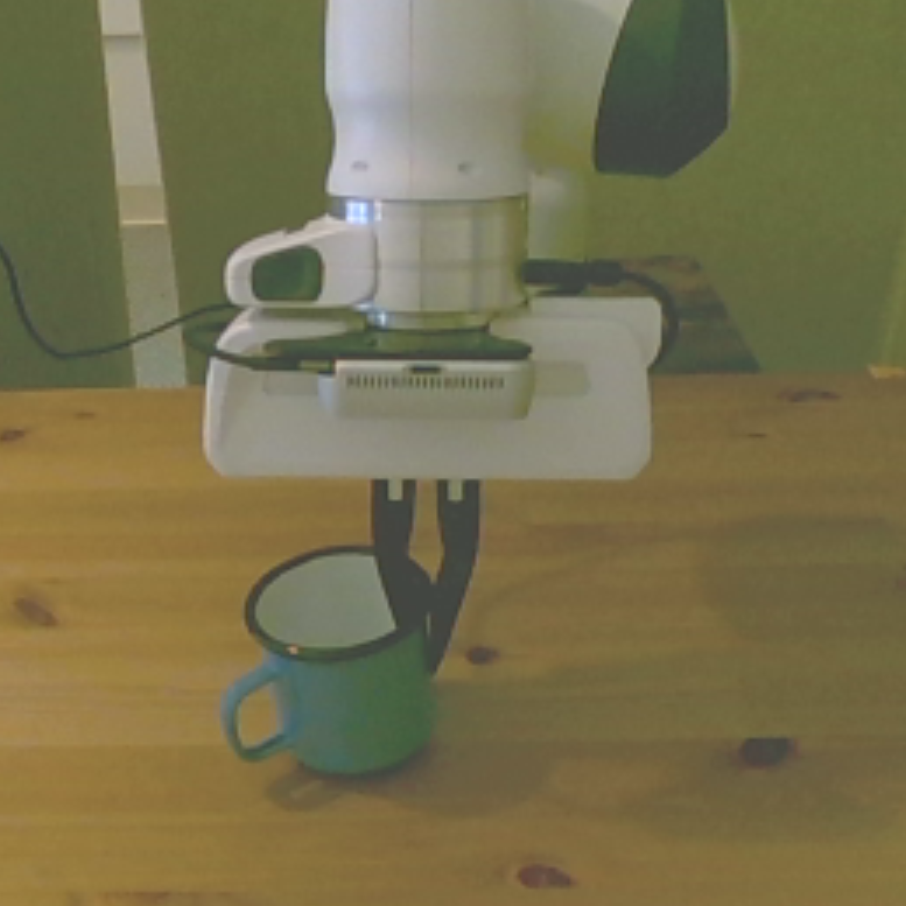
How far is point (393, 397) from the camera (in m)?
0.60
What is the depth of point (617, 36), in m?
0.59
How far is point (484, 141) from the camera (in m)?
0.55
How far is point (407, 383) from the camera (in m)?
0.60
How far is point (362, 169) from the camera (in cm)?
55.8
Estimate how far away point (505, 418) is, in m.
0.60
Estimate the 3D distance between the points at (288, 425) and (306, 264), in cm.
7.6
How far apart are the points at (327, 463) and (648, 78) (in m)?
0.22
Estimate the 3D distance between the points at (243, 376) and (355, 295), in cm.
6.6
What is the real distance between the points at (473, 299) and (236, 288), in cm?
10.0
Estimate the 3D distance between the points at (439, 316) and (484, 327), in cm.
2.4
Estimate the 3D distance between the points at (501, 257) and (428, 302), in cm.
3.7
